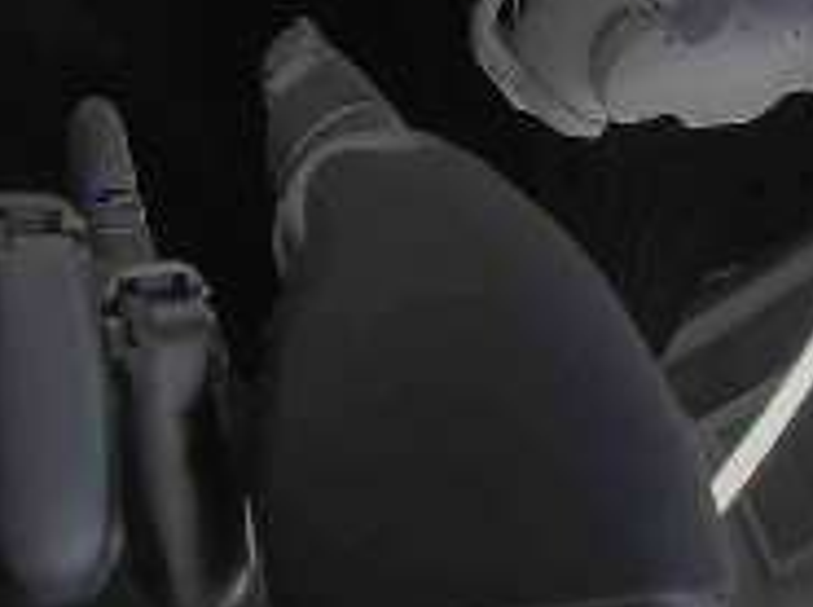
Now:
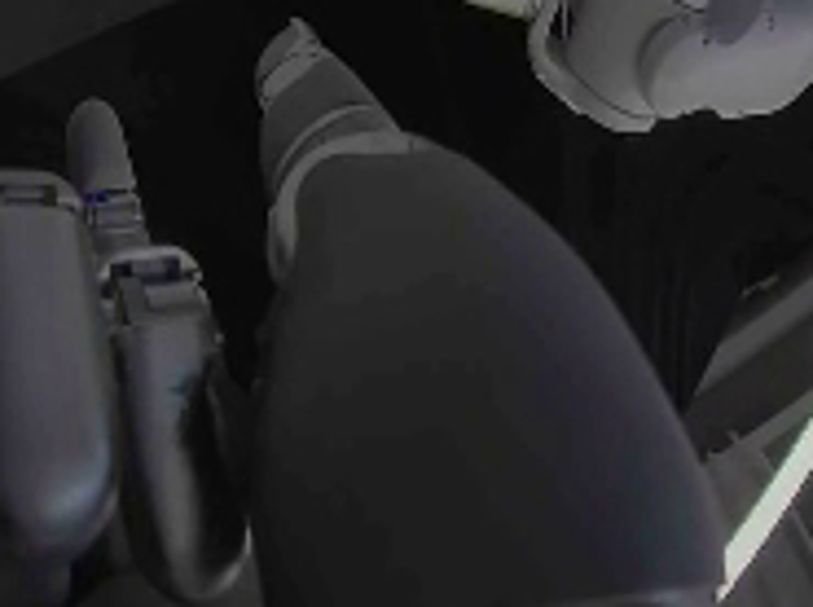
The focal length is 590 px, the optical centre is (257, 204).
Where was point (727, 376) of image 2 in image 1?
[684, 358]
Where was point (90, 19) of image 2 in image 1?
out of view
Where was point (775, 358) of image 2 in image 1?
[732, 346]
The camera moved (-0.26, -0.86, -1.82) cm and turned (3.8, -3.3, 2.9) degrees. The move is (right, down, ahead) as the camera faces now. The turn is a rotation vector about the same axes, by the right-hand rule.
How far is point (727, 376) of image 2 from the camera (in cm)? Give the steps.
In image 1: (684, 358)
Lens distortion: too large to triangulate
Depth ≈ 197.4 cm
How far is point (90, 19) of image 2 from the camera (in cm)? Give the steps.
In image 1: out of view, so can't triangulate
Depth ≈ 44.5 cm
